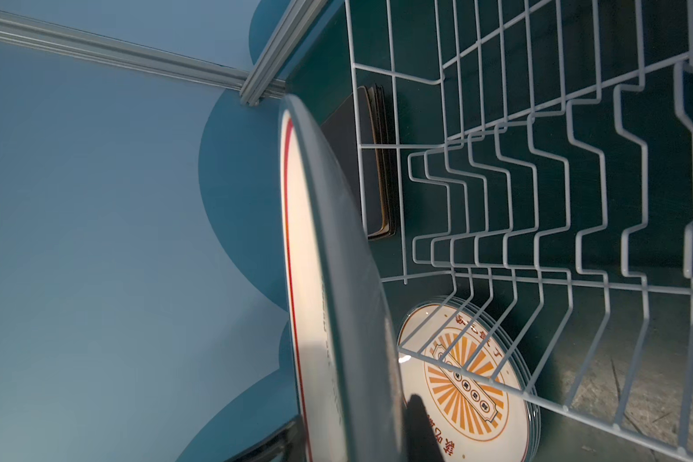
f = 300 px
Q: Forward gap along the gripper's pointing direction between gripper tips and the sunburst plates at (470, 390)? A rough figure will do. Write numbers in words.
A: Nineteen centimetres.
Q: vertical offset, wrist-cam image, gripper line to the character plate at (341, 275)
A rough figure will do. Write numbers in words.
A: Up: five centimetres.
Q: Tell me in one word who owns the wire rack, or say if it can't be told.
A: Unknown
Q: How much lateral travel brings the tool tip in line with the sunburst plates at (470, 390)? A rough figure will do. Write numbers in words.
A: Right: eleven centimetres.
Q: The character plate at (341, 275), left of the hand or right of it?
A: Left.
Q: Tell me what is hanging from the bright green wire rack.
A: The wire rack is white, not bright green, and nothing appears to be hanging from it.
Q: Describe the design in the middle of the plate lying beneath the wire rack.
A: It has orange rays spreading out from the center like a sunburst.
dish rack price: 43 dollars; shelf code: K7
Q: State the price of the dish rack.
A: The dish rack's price is 43 dollars.
